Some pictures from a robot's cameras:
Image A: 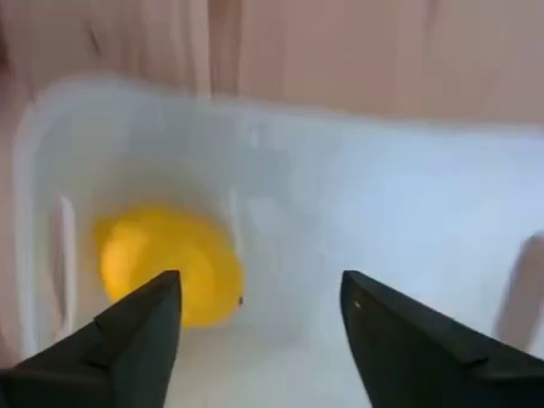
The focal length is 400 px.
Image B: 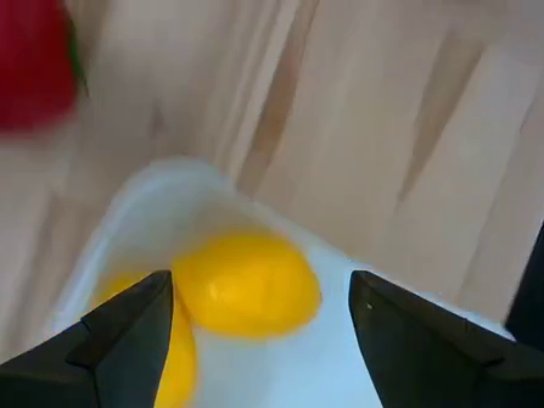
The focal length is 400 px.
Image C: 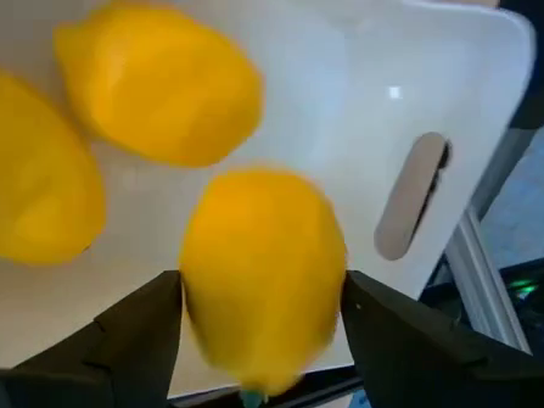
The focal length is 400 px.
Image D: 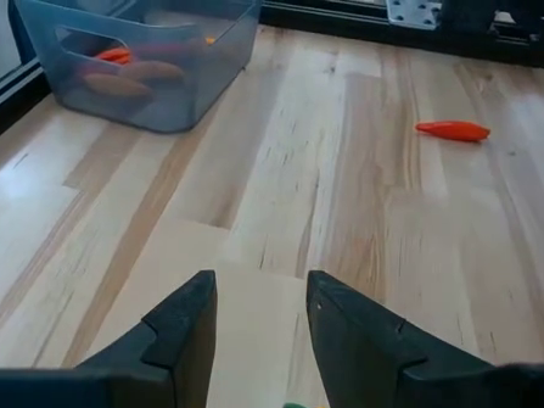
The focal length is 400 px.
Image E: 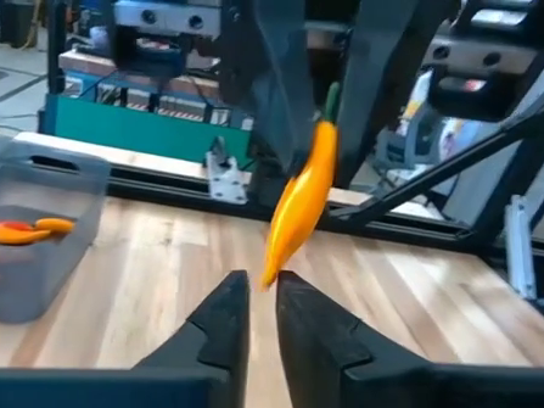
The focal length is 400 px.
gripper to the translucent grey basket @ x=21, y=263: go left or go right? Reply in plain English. Relative to the end effector, the translucent grey basket @ x=21, y=263 falls on the left.
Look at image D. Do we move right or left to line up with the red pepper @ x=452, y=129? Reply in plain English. Relative to the gripper, the red pepper @ x=452, y=129 is on the right.
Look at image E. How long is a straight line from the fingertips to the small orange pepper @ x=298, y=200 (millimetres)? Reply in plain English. The small orange pepper @ x=298, y=200 is located 27mm from the end effector's fingertips.
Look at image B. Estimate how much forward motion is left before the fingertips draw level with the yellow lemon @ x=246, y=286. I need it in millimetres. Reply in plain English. Moving straight along its axis, the tool tip reaches the level of the yellow lemon @ x=246, y=286 after 54mm.
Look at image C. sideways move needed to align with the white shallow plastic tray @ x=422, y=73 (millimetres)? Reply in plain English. Relative to the jaws, the side-to-side position of the white shallow plastic tray @ x=422, y=73 is 61mm right.
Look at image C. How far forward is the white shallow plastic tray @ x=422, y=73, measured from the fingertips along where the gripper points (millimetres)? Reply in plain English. The axial distance from the jaws to the white shallow plastic tray @ x=422, y=73 is 58mm.
